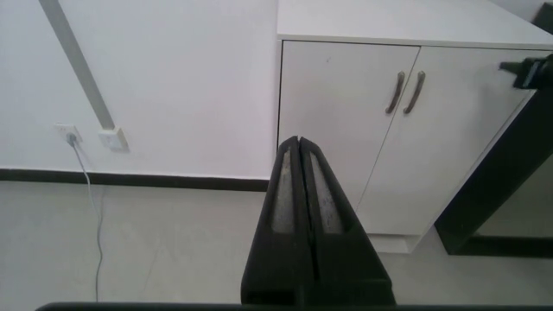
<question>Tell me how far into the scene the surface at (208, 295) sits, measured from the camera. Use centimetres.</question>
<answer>87.2 centimetres.</answer>
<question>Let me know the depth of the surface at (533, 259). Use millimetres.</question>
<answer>1016 millimetres.</answer>
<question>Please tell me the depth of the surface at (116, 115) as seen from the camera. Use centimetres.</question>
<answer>90.3 centimetres.</answer>
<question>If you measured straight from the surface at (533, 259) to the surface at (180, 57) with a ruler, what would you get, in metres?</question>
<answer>1.375 metres.</answer>
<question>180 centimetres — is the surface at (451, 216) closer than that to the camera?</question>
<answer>Yes.</answer>
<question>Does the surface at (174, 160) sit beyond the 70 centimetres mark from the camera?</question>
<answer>Yes.</answer>
